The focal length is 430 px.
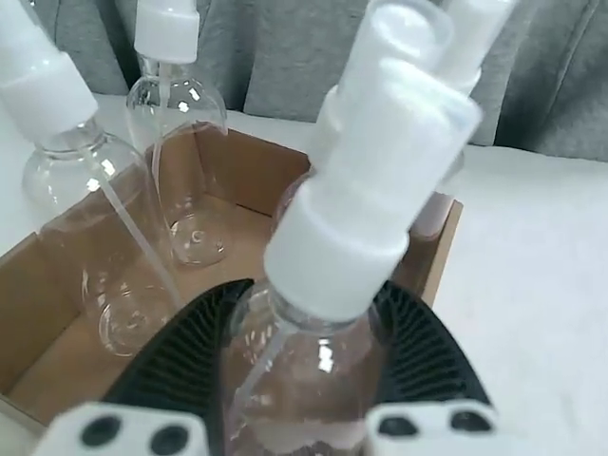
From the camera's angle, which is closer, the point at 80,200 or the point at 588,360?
the point at 80,200

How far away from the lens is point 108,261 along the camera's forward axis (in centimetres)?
15.4

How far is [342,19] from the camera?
0.845ft

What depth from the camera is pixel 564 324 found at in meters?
0.22

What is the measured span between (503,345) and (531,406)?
0.03 meters

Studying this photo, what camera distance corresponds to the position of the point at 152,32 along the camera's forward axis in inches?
5.59

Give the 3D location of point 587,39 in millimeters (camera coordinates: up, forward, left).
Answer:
(109, 247, -159)

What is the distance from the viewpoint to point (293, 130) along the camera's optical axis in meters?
0.34

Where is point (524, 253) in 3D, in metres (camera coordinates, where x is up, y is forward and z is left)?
(-0.015, 0.254, -0.125)

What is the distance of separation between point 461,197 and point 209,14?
8.15 inches

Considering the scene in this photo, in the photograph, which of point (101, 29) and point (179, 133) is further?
point (101, 29)

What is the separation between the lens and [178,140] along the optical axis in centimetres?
18.3

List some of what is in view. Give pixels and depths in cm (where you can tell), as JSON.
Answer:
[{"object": "cardboard box", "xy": [249, 173], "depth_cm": 24.7}, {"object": "spray-topped bottle", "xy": [304, 375]}]

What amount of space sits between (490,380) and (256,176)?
15.8 centimetres

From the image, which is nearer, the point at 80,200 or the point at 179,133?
the point at 80,200

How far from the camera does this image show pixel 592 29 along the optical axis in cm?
24.2

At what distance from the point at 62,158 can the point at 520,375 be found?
202mm

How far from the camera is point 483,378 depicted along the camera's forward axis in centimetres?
19.4
